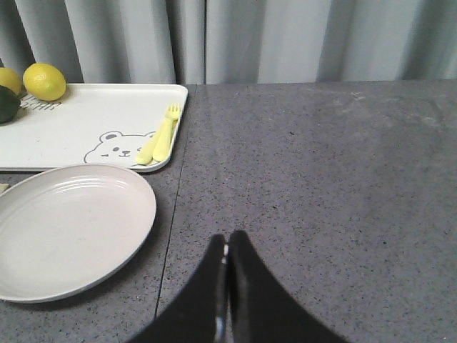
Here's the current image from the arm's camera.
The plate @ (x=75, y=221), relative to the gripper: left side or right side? Left
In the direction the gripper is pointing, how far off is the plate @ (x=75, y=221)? About 26.9cm
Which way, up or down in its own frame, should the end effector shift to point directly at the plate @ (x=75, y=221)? Down
